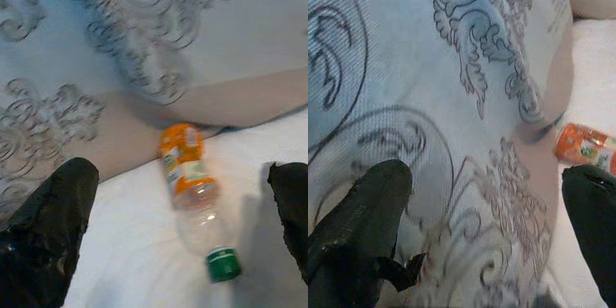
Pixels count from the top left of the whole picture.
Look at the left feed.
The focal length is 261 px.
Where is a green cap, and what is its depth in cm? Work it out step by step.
Location: (222, 264)
Edge pixels: (207, 269), (237, 258)
Size in the image = √((237 − 207)² + (269 − 258)²) = 32 px
Actual size ≈ 3.0 cm
Depth = focal length × actual size / size in the image = 261 × 3.0 / 32 = 24.5 cm
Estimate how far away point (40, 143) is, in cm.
27.6
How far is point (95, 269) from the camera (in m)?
0.254
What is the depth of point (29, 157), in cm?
26.9
